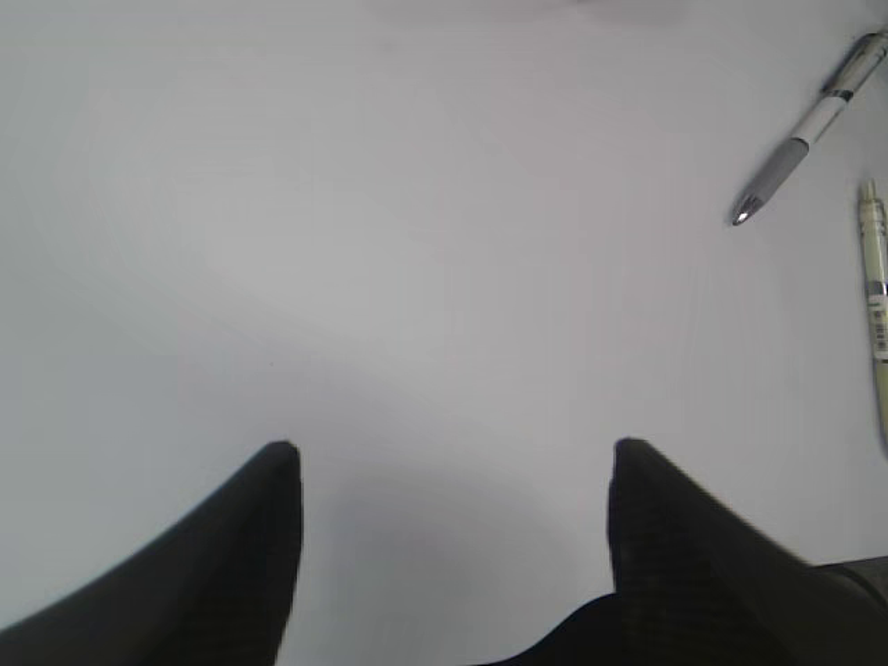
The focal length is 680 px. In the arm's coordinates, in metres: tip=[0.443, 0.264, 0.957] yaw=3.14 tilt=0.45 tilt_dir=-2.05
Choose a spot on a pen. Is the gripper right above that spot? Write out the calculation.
Pen: at (870, 49)
Going straight down, the gripper lands at: (361, 392)
Offset right in the image: about 0.255 m
Offset up in the image: about 0.171 m
Image right, in the arm's axes = (cos(yaw), sin(yaw)) = (cos(3.14), sin(3.14)) = (-1.000, 0.002)
Image up, in the arm's axes = (-sin(yaw), cos(yaw)) = (-0.002, -1.000)
Move = offset right * image right + offset up * image up = 0.255 * (-1.000, 0.002) + 0.171 * (-0.002, -1.000) = (-0.255, -0.170) m
Goal = tip + move = (0.443, 0.264) + (-0.255, -0.170) = (0.188, 0.094) m
Distance to move = sqrt((-0.255)^2 + (-0.170)^2) = 0.306 m
Lined up (within 0.02 m)? 0.306 >= 0.02, so no
